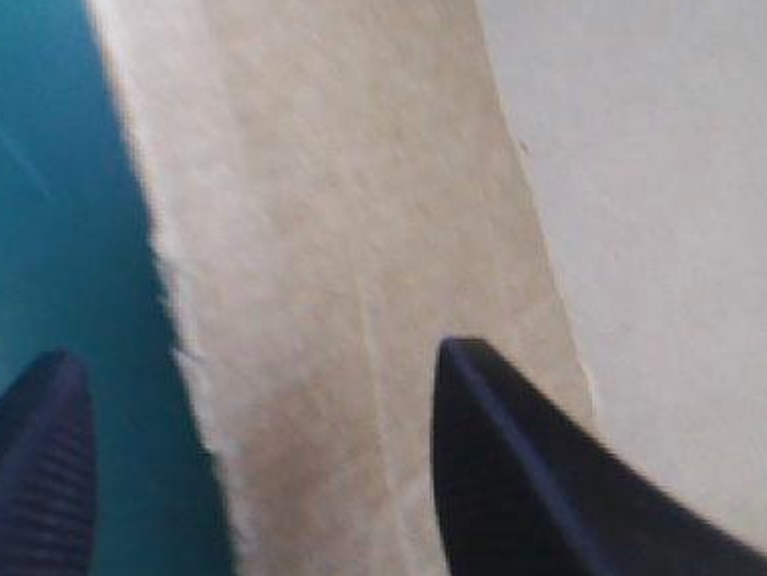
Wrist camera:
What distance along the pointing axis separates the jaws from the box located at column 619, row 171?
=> 12.0 centimetres
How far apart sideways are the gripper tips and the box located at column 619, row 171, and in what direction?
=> 8.7 centimetres to the right
